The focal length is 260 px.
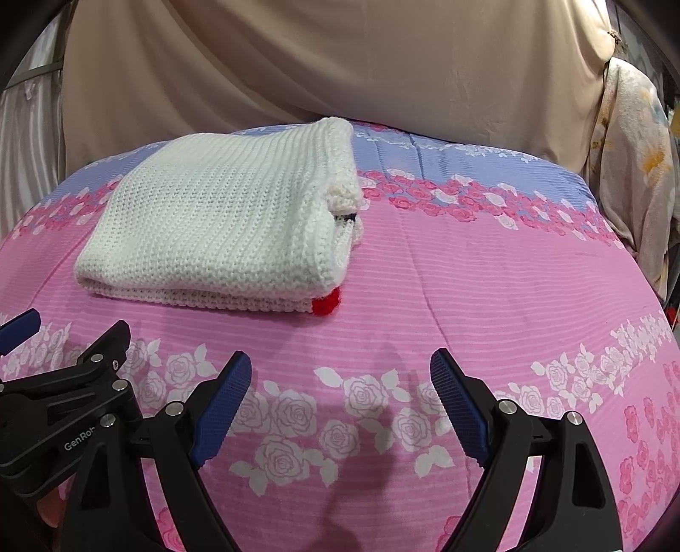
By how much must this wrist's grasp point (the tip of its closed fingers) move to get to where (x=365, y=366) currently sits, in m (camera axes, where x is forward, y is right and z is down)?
(0.015, 0.013, 0.007)

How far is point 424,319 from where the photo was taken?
16.8 centimetres

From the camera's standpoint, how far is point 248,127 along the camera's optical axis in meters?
0.524

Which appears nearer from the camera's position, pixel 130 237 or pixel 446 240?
pixel 130 237

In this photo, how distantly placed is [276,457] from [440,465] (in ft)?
0.271

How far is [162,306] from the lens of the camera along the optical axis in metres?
0.161

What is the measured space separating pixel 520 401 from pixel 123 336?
242 millimetres

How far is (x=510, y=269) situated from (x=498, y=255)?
0.066 ft

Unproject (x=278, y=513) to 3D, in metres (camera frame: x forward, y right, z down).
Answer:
(0.087, -0.029, 0.104)

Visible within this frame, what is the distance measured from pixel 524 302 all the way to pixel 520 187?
1.051 ft

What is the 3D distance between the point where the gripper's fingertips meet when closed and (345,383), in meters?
0.016

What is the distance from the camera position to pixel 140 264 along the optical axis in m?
0.135

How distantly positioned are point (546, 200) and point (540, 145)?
8.14 inches

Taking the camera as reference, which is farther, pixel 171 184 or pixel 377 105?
pixel 377 105

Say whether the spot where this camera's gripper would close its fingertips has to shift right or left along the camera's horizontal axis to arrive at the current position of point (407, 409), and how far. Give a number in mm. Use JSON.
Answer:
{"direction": "right", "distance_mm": 34}

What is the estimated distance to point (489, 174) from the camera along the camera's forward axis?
0.380 m

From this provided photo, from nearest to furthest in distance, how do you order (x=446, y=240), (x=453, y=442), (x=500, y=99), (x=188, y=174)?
(x=453, y=442) → (x=188, y=174) → (x=446, y=240) → (x=500, y=99)

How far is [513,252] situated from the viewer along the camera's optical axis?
9.27 inches

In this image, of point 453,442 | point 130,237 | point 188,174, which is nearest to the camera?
point 453,442

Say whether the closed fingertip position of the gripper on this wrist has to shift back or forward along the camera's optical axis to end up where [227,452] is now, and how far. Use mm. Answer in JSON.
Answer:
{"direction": "back", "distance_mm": 24}

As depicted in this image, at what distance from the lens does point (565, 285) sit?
0.210m

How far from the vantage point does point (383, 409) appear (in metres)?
0.127

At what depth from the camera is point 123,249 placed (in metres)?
0.140

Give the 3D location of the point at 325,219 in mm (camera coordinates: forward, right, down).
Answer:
(132, -8, -35)

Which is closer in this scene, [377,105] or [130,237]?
[130,237]

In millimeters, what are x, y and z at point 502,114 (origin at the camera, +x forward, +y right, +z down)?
(417, 368, -397)

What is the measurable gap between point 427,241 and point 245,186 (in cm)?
16.0
